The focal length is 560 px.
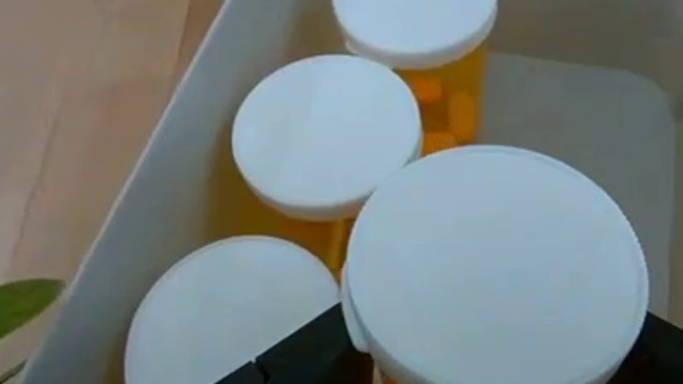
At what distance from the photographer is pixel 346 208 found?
120 millimetres

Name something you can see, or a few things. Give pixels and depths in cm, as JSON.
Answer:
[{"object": "white cap", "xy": [497, 282], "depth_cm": 7.3}]

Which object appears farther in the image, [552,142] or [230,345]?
[552,142]

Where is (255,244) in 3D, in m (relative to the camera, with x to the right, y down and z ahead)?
(-0.017, 0.011, 0.115)

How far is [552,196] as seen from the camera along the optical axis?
0.265 ft

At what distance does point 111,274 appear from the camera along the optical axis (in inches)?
4.47

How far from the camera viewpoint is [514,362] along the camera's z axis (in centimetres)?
6.6

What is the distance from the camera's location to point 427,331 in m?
0.070

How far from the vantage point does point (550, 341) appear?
0.220 ft

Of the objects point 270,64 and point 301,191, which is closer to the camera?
point 301,191

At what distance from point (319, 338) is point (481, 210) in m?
0.030

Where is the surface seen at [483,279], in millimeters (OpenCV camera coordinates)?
(19, 12, 73)

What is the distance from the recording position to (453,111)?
0.166 m

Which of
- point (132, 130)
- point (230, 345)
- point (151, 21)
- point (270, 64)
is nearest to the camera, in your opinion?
point (230, 345)

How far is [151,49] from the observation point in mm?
252

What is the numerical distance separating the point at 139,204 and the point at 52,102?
15.0cm

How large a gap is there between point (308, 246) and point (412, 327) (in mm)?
57

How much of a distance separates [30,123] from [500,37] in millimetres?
185
